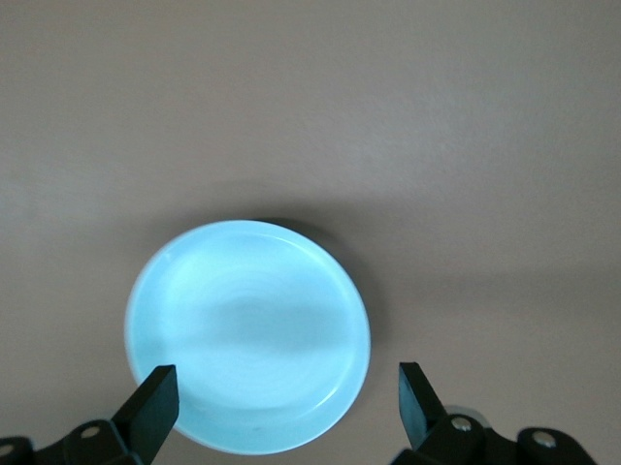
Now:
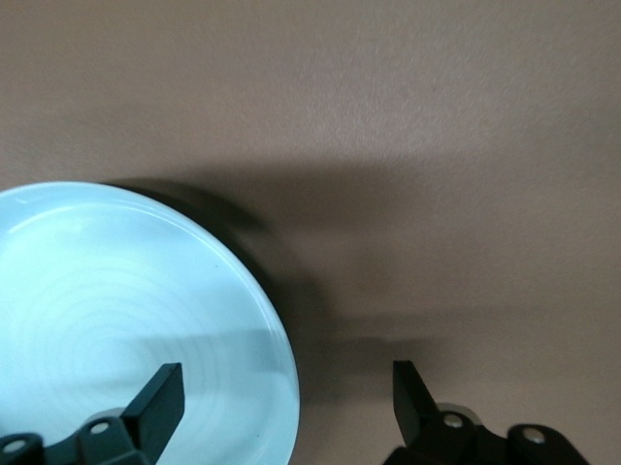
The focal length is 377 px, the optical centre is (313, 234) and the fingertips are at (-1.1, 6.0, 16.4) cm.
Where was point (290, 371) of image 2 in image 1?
[363, 328]
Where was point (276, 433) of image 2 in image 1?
[350, 373]
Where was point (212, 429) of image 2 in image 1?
[309, 370]
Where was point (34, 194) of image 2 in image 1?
[208, 229]
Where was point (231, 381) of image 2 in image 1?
[323, 336]
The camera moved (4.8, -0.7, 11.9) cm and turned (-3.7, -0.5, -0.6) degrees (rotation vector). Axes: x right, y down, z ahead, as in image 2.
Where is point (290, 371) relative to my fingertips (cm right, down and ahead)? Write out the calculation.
Match in image 1: (363, 328)
Lens distortion: small
Corrected for the turn = (363, 328) rotated by (3.7, 0.5, 0.6) degrees = (365, 303)
Shift in x = 365 − 290 = 75 px
Pixels from centre = 365 − 313 = 52 px
Depth = (focal length × move right − pixels from centre × move ahead) / shift = (377 × 4.8 − 52 × 11.9) / 75 = (1809.6 − 618.8) / 75 = 1190.8 / 75 = 15.9 cm
Right of the camera = (x − centre x) × depth / focal length = (290 − 313) × 15.9 / 377 = -1.0 cm
Down from the camera = (y − centre y) × depth / focal length = (371 − 234) × 15.9 / 377 = 5.8 cm
From the fingertips = (right, down, depth) − fingertips = (-1.0, 5.8, 15.9) − (-1.1, 6.0, 16.4) = (0.1, -0.2, -0.5) cm
Is that point where the fingertips would close? yes
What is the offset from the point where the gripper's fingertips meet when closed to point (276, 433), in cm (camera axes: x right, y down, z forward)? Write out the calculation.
Match in image 1: (350, 373)
Lens distortion: small
Corrected for the turn = (350, 373) rotated by (3.7, 0.5, 0.6) degrees = (351, 346)
Shift in y = 346 − 433 = -87 px
Pixels from centre = 346 − 234 = 112 px
Depth = (focal length × move down − pixels from centre × move ahead) / shift = (377 × (-0.7) − 112 × 11.9) / (-87) = (-263.9 − 1332.8) / (-87) = -1596.7 / (-87) = 18.4 cm
Right of the camera = (x − centre x) × depth / focal length = (276 − 313) × 18.4 / 377 = -1.8 cm
Down from the camera = (y − centre y) × depth / focal length = (433 − 234) × 18.4 / 377 = 9.7 cm
From the fingertips = (right, down, depth) − fingertips = (-1.8, 9.7, 18.4) − (-1.1, 6.0, 16.4) = (-0.7, 3.7, 2.0) cm
Is that point where the fingertips would close? no
